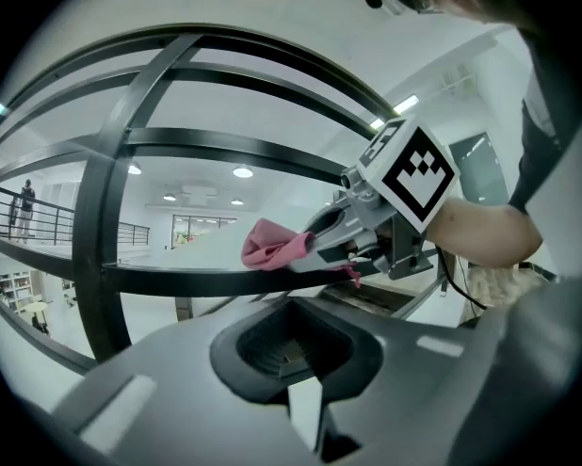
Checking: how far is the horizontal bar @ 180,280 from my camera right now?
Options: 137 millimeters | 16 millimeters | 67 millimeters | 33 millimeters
137 millimeters
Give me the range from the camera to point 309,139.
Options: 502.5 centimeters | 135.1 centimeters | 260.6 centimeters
260.6 centimeters
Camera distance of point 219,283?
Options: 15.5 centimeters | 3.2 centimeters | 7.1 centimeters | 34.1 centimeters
15.5 centimeters
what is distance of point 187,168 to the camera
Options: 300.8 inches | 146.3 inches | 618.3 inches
146.3 inches
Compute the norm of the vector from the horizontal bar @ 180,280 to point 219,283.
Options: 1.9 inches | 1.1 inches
1.9 inches
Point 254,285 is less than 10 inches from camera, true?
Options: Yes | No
Yes
